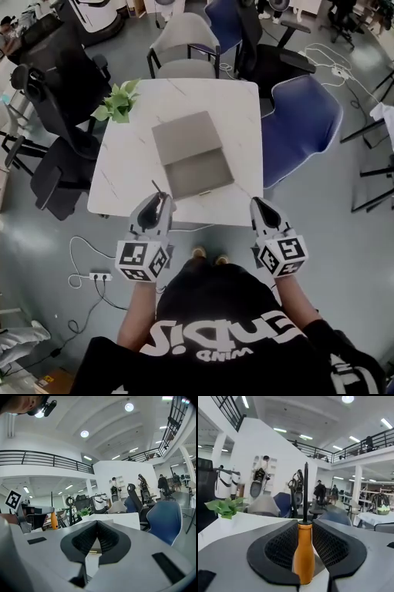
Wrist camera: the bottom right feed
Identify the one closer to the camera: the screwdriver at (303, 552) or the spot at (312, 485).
screwdriver at (303, 552)
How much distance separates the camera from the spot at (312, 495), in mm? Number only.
3976
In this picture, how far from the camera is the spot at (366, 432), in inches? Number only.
159.1
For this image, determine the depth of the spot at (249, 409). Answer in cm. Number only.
346.8
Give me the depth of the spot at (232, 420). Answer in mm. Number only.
2435
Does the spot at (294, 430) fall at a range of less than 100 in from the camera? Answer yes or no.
no
